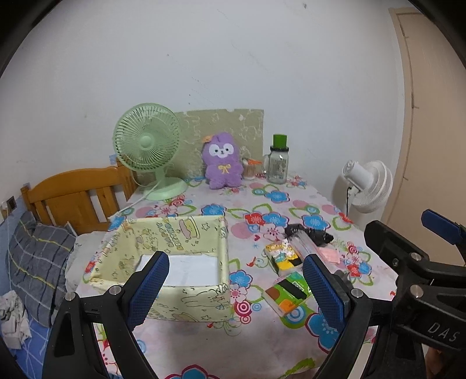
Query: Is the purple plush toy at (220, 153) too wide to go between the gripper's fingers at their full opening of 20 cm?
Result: No.
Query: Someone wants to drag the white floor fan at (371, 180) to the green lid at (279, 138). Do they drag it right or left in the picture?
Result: left
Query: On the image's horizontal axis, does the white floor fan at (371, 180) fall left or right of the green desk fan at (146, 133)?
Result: right
